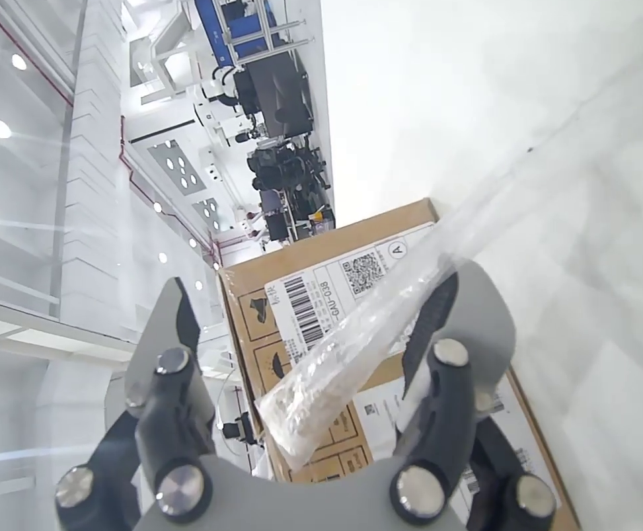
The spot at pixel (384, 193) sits thirty-four centimetres from the camera.
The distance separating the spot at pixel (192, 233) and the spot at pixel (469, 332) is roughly seven hundred thirty-two centimetres.
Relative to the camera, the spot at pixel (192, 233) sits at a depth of six hundred seventy-eight centimetres.
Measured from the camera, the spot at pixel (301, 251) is twenty-three centimetres away.
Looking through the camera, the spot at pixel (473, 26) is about thirteen centimetres away.
